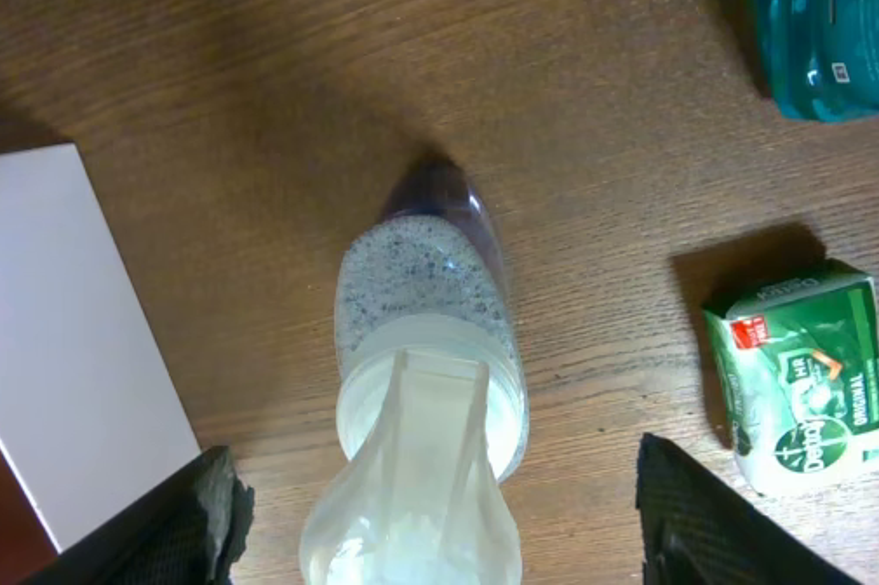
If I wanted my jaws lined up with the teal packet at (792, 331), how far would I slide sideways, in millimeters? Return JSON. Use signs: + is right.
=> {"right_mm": 139}
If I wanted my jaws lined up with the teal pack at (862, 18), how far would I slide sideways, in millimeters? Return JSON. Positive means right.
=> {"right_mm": 117}
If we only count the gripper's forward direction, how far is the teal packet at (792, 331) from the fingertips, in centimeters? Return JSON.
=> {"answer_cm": 10.7}
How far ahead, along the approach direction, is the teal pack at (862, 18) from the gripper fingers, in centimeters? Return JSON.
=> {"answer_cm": 9.1}
